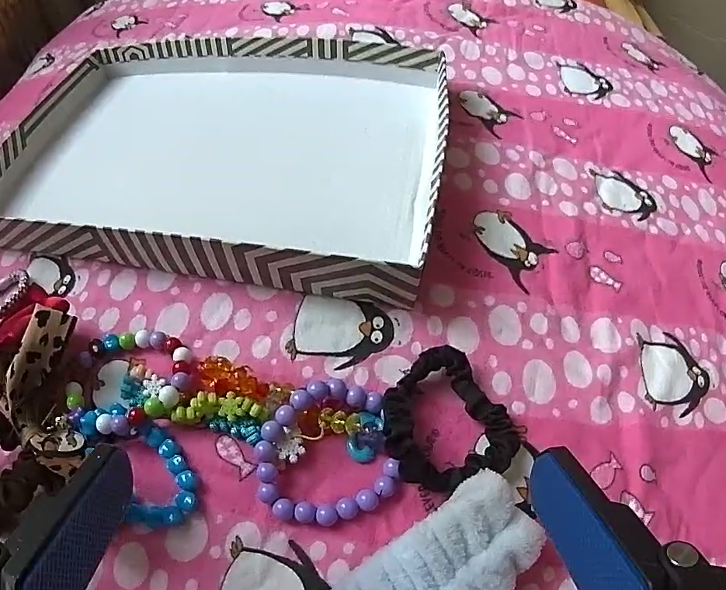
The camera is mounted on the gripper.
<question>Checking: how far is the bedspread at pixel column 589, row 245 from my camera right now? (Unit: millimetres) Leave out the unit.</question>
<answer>280</answer>
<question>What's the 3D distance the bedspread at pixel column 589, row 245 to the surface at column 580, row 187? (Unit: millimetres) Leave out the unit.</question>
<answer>55</answer>
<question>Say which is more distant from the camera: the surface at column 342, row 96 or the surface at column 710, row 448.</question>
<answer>surface at column 342, row 96</answer>
